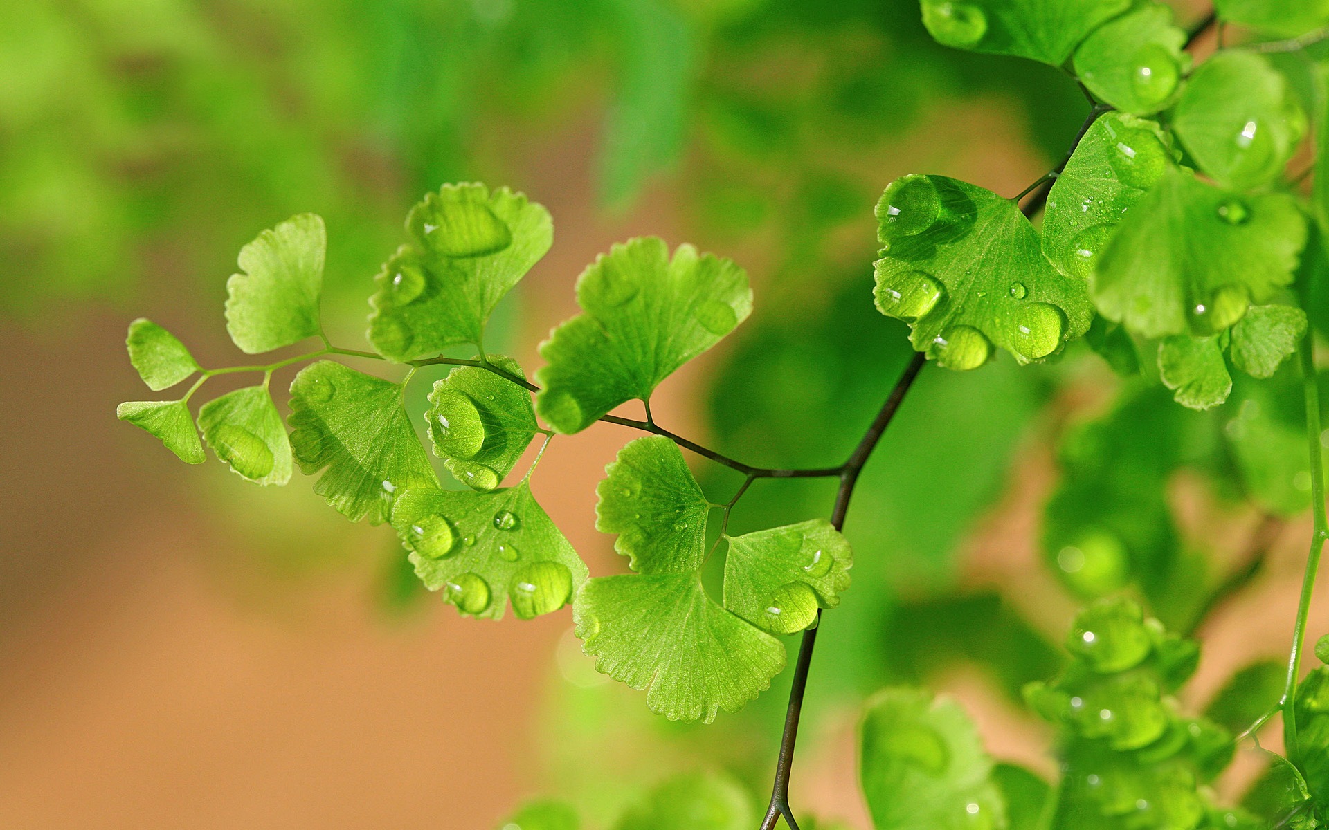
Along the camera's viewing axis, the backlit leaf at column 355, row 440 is 6.3 centimeters out.
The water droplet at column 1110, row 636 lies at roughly 7.4 centimeters from the camera.
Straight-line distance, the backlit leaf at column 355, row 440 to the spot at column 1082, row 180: 4.3 centimeters.
